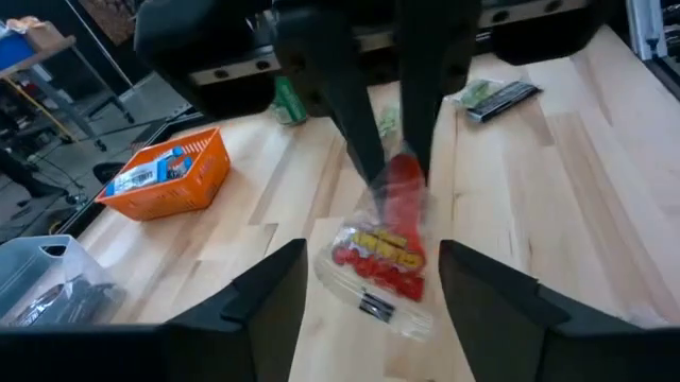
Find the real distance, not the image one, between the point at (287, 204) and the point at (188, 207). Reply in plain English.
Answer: I'd say 14.5 cm.
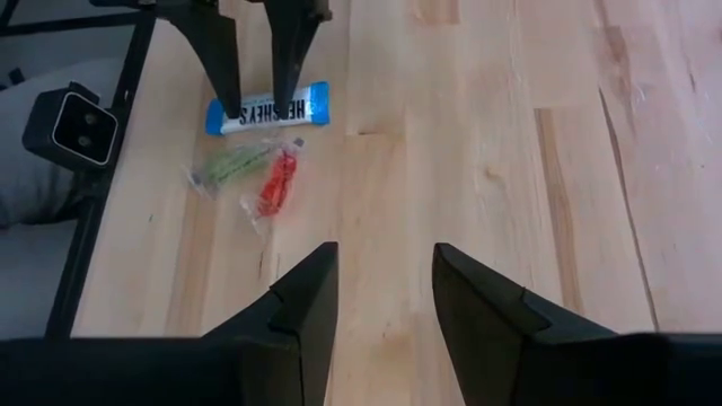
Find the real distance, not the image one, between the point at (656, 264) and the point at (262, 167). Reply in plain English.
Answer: I'd say 25.3 cm.
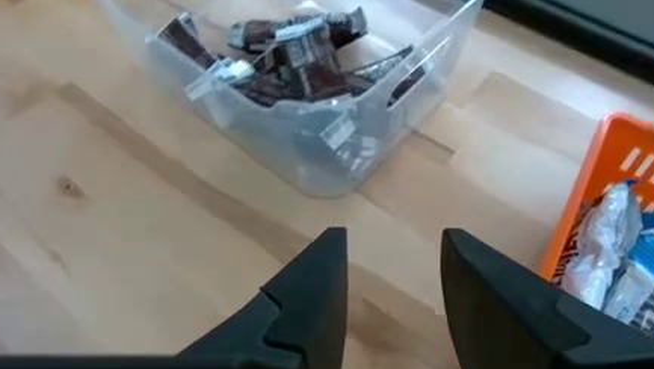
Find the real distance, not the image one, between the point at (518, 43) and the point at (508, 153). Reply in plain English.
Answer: I'd say 9.9 cm.
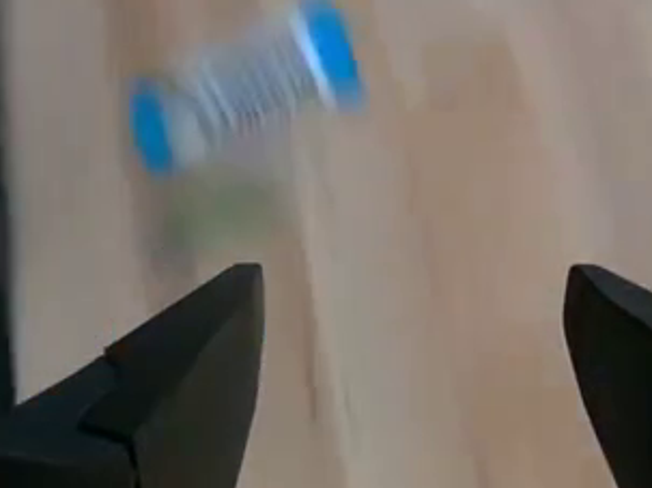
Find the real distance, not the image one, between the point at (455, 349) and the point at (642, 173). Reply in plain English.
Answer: I'd say 8.2 cm.
